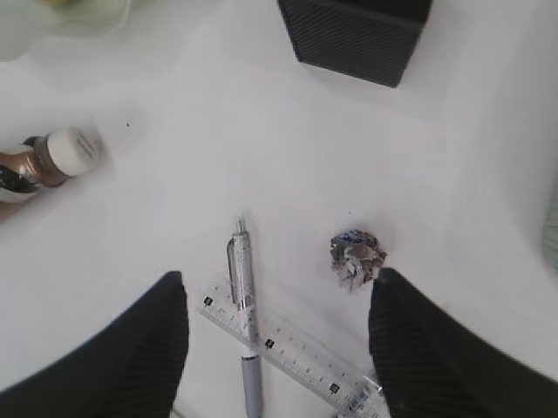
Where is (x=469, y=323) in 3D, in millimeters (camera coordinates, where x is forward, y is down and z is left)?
(279, 85, -122)

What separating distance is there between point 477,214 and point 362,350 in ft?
0.385

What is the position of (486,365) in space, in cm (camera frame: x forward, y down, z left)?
(7.3, 2.9, -3.5)

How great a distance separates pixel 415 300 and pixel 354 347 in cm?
20.9

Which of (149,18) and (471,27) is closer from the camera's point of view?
(471,27)

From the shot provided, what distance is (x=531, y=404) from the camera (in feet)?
0.199

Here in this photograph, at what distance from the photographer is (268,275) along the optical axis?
29.9 centimetres

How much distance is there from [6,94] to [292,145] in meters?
0.228

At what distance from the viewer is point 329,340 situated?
0.956 feet

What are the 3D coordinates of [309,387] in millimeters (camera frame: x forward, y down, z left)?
(281, 128, -18)

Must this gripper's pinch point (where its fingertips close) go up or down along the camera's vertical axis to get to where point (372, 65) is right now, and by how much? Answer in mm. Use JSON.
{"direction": "up", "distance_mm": 101}

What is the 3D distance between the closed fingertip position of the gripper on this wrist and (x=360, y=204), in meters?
0.179

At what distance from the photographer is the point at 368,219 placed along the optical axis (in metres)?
0.289

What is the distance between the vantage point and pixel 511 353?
10.80 inches

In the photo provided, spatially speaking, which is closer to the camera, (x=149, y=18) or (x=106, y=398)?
(x=106, y=398)

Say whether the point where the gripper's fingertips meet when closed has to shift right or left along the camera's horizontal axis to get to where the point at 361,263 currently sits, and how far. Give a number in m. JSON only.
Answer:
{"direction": "right", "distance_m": 0.052}

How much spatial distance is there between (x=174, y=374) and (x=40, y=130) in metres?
0.289

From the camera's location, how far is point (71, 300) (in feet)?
1.052

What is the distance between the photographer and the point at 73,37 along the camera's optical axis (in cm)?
32.7

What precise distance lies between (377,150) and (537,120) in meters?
0.100

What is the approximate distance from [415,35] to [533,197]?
147 mm

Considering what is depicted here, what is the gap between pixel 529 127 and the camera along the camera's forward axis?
10.80 inches

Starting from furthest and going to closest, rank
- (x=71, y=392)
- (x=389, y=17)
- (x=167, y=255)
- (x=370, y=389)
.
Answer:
(x=167, y=255) > (x=370, y=389) > (x=389, y=17) > (x=71, y=392)

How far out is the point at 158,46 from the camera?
31.6 cm

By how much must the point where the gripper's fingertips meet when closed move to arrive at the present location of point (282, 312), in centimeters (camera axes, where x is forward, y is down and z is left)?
(17.6, 5.8, -0.3)

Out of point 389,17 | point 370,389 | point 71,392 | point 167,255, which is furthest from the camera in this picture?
point 167,255

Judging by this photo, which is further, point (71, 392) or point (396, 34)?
point (396, 34)
